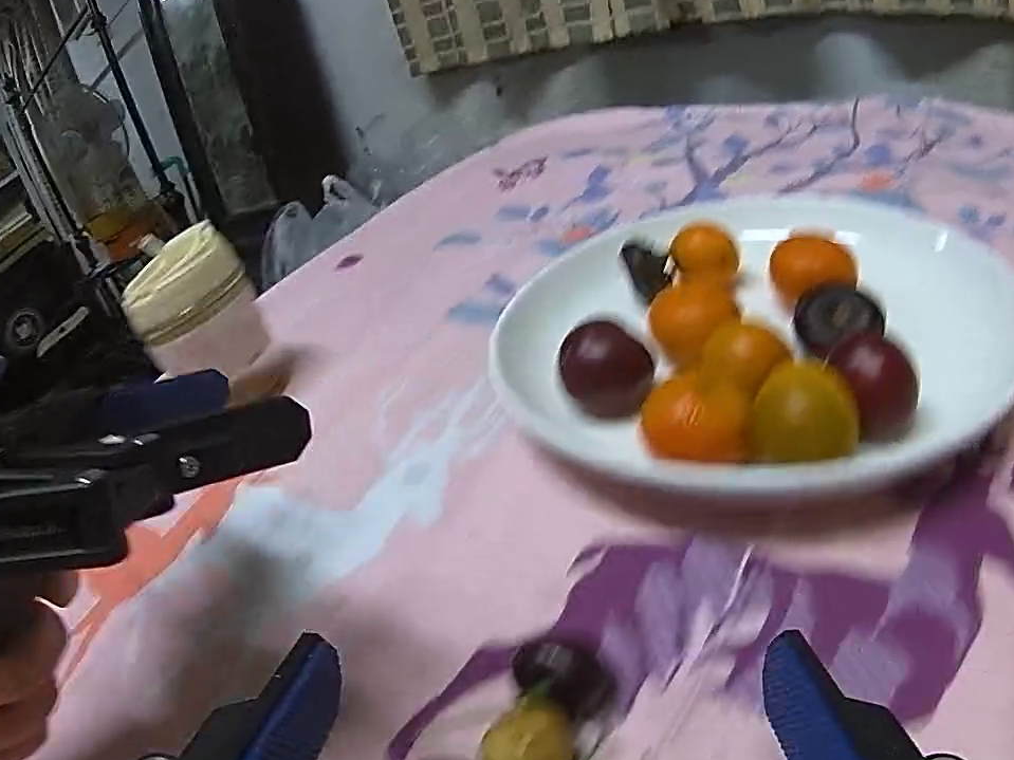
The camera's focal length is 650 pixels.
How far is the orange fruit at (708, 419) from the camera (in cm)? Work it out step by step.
Actual size ≈ 3.9 cm
Edge pixels: (641, 415), (748, 422)
Size in the image = √((748 - 641)² + (422 - 415)²) = 107 px
Depth = focal length · actual size / size in the image = 650 · 3.9 / 107 = 23.7 cm
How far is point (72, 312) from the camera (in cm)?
311.9
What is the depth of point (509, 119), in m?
1.266
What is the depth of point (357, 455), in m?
0.326
